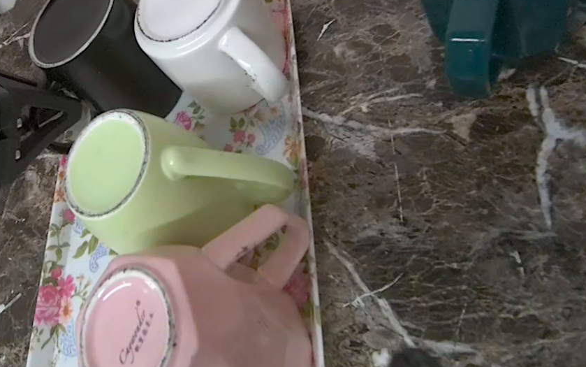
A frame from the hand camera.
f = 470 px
Query: Can you tell how far the black mug at pixel (x=90, y=35) is from the camera in mm?
Result: 278 millimeters
Query: What distance separates point (x=289, y=68) from the camera in mm?
Result: 333 millimeters
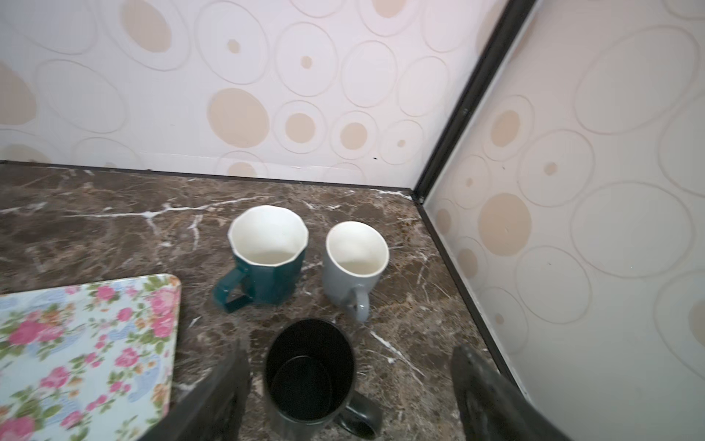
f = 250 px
Query: Can you tell how far the teal mug at pixel (x=267, y=267) is from the camera in mm?
Result: 247 millimeters
Query: What distance separates the black mug at pixel (x=308, y=377) from the camera in mm?
Result: 283 millimeters
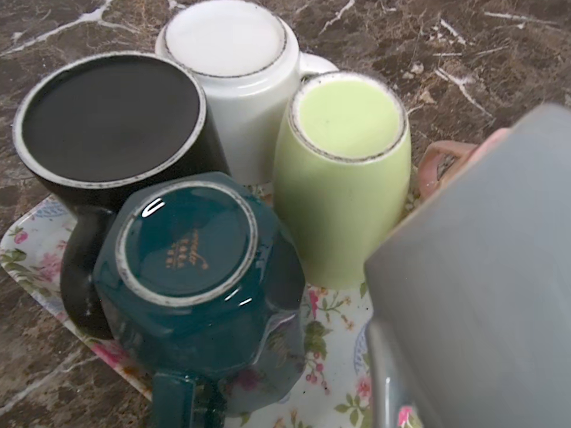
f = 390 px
Query: Can you tell how far point (x=548, y=309) is from the camera in mm?
Result: 58 millimeters
Query: What distance separates point (x=568, y=351) from the camera in mm?
Result: 55 millimeters
